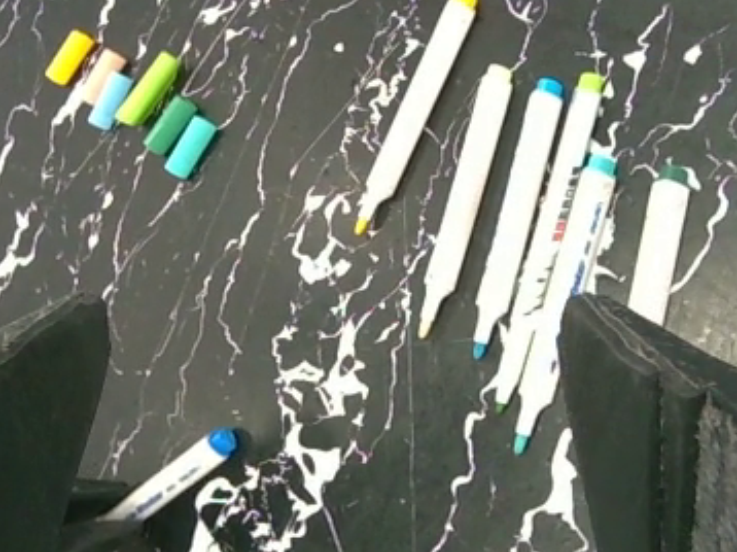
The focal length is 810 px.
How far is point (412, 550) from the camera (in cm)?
30.5
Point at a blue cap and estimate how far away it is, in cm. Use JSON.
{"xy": [221, 439], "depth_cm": 34.1}
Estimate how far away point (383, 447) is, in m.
0.32
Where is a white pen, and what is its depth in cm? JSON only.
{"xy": [495, 85], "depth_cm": 32.6}
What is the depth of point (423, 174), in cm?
34.1
